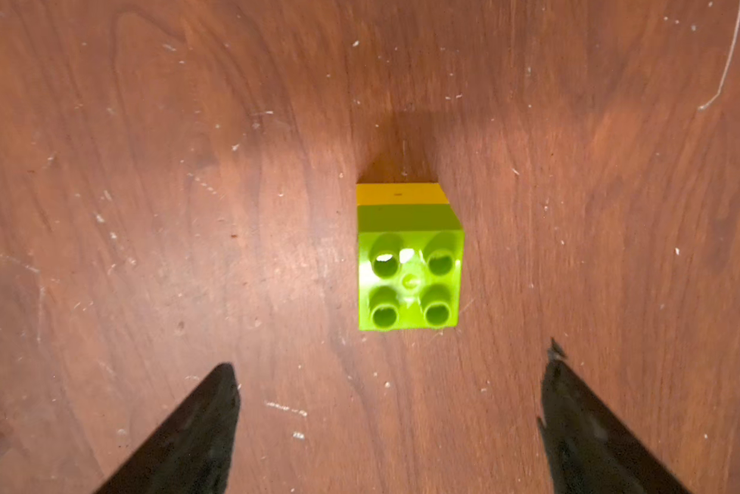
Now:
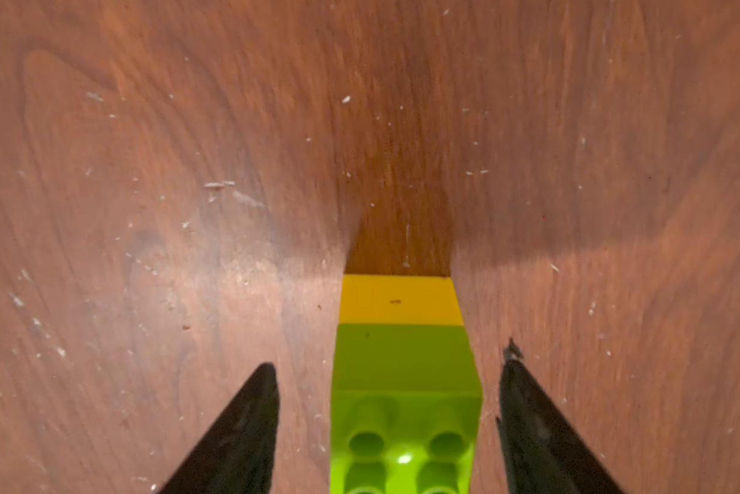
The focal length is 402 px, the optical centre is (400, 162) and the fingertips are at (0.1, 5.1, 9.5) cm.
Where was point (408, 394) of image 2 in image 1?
[411, 233]
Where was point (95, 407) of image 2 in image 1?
[157, 311]
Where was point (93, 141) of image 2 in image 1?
[166, 82]
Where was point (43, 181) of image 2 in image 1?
[126, 115]
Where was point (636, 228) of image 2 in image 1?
[573, 137]
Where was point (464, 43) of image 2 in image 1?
out of view
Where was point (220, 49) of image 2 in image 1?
[263, 9]
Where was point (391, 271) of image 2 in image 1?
[393, 180]
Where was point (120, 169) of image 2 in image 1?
[186, 104]
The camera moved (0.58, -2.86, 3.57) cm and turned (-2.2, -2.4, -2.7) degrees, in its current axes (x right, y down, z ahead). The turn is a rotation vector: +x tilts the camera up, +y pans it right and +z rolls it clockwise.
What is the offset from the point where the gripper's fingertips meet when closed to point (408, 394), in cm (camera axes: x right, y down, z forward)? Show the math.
Match in image 1: (411, 233)
Lens distortion: small
Corrected for the turn = (411, 233) rotated by (2.2, 2.4, 2.7) degrees = (425, 218)
Shift in y = 218 - 394 = -176 px
Pixels from centre = 218 - 162 = 56 px
Depth = (focal length * move down - pixels from centre * move ahead) / shift = (402 * (-2.86) - 56 * 3.57) / (-176) = (-1149.72 - 199.92) / (-176) = -1349.64 / (-176) = 7.7 cm
Right of the camera ≈ 0.1 cm
Down from the camera ≈ 4.1 cm
Offset = (right, down, depth) - fingertips = (0.1, 4.1, 7.7) - (0.1, 5.1, 9.5) = (0.0, -1.0, -1.8) cm
If I closed now, would that point be between the fingertips? maybe
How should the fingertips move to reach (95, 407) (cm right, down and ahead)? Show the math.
Match in image 1: (157, 311)
Lens distortion: small
Corrected for the turn = (157, 311) rotated by (2.2, 2.4, 2.7) degrees = (176, 280)
Shift in y = 280 - 407 = -127 px
Pixels from centre = 280 - 162 = 118 px
Depth = (focal length * move down - pixels from centre * move ahead) / shift = (402 * (-2.86) - 118 * 3.57) / (-127) = (-1149.72 - 421.26) / (-127) = -1570.98 / (-127) = 12.4 cm
Right of the camera ≈ -9.4 cm
Down from the camera ≈ 7.1 cm
Offset = (right, down, depth) - fingertips = (-9.4, 7.1, 12.4) - (0.1, 5.1, 9.5) = (-9.5, 2.0, 2.9) cm
If I closed now, would that point be between the fingertips? no
